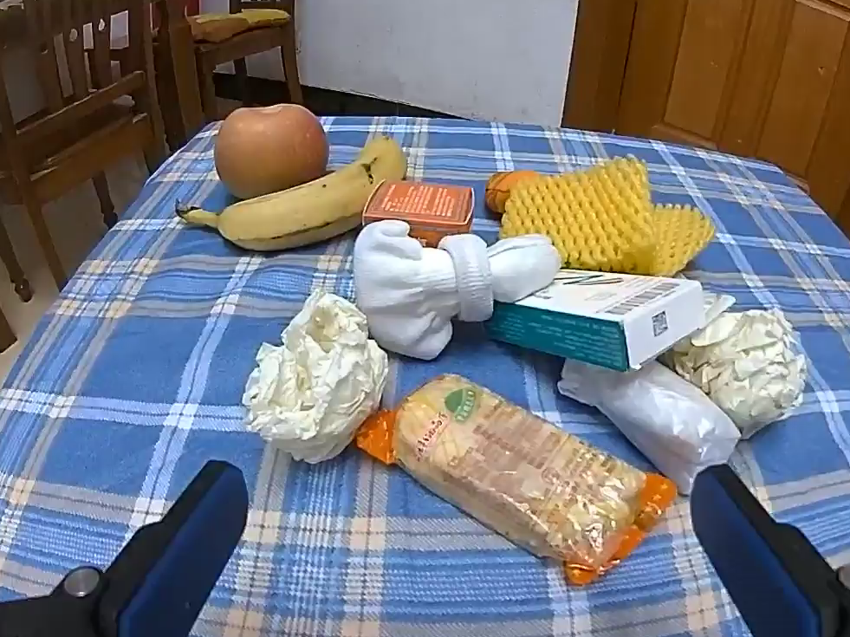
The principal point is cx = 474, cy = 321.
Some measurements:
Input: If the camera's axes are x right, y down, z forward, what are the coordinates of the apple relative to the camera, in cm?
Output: (-11.8, -9.7, 28.7)
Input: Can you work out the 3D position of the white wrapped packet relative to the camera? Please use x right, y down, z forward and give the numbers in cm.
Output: (6.5, 3.6, 18.2)
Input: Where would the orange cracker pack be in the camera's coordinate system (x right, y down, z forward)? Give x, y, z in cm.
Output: (1.6, 5.3, 16.6)
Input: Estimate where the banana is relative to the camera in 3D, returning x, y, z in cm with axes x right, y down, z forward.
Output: (-8.9, -5.6, 27.1)
